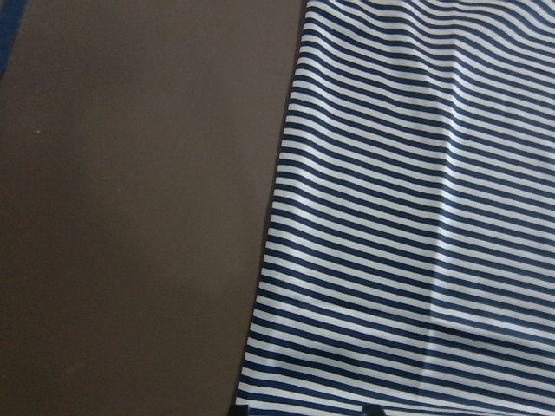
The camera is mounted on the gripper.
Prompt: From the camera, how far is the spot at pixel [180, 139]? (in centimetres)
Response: 19.2

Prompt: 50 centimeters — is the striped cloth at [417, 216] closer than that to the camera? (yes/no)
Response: Yes

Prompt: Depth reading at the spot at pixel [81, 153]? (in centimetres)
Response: 18.5

